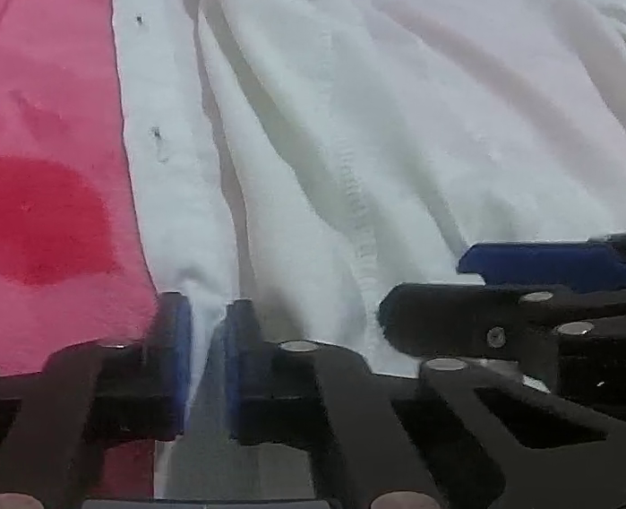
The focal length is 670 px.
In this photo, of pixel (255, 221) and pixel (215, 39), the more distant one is pixel (215, 39).
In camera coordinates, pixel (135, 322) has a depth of 153 millimeters.
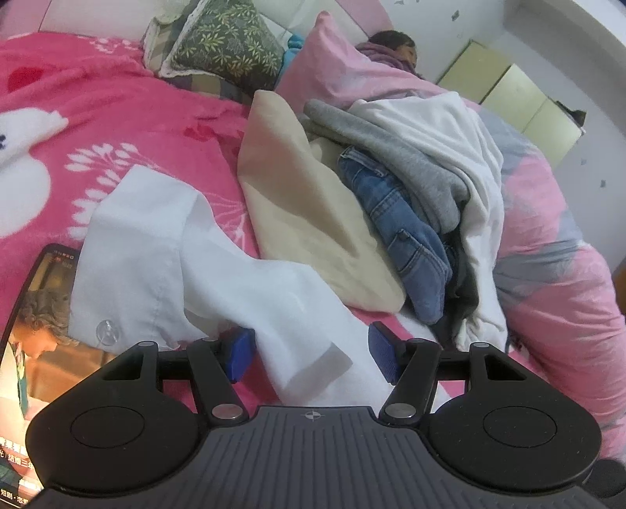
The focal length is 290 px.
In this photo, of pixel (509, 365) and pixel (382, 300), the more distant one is pixel (382, 300).
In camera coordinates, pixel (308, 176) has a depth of 269 millimeters.
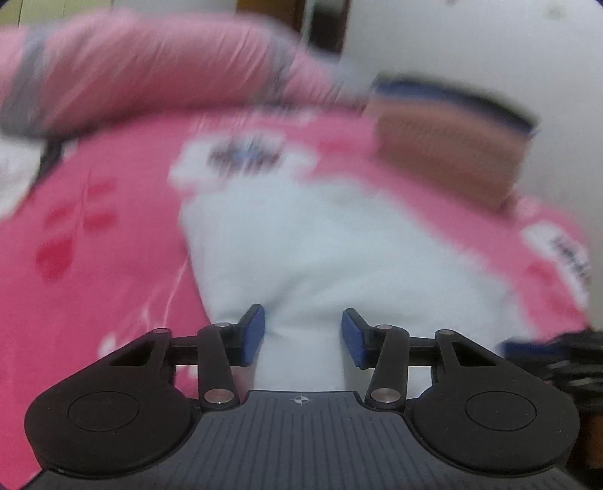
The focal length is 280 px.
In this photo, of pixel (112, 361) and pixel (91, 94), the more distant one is pixel (91, 94).
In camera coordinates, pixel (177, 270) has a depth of 201 millimeters.
